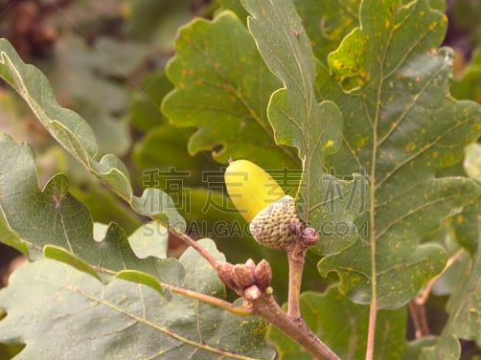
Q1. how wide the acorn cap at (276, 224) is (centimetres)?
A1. Looks like 1.3 cm.

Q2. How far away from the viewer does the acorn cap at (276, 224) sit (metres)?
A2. Approximately 0.282 m.

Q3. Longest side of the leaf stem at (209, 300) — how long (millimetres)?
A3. I make the leaf stem at (209, 300) about 23 mm.

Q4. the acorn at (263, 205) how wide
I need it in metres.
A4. Somewhere near 0.011 m.

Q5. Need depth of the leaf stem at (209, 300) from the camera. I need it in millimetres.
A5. It's roughly 289 mm from the lens.

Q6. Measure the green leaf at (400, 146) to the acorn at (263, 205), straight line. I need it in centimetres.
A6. Looks like 5.7 cm.

